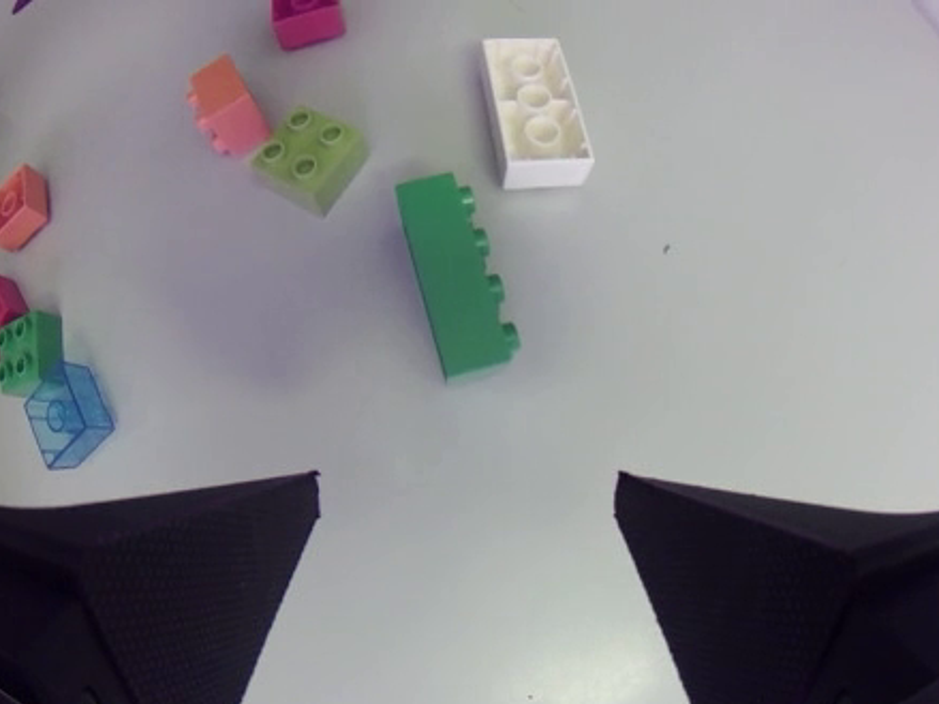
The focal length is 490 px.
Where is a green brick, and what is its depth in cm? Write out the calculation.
Pixel: (445, 245)
Edge pixels: (420, 283), (484, 265)
Apparent size = sqrt((484 - 420)^2 + (283 - 265)^2) = 66 px
Real size ≈ 1.9 cm
Depth = focal length * real size / apparent size = 490 * 1.9 / 66 = 14.1 cm
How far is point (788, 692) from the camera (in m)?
0.047
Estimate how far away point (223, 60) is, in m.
0.150
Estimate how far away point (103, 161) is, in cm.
17.4
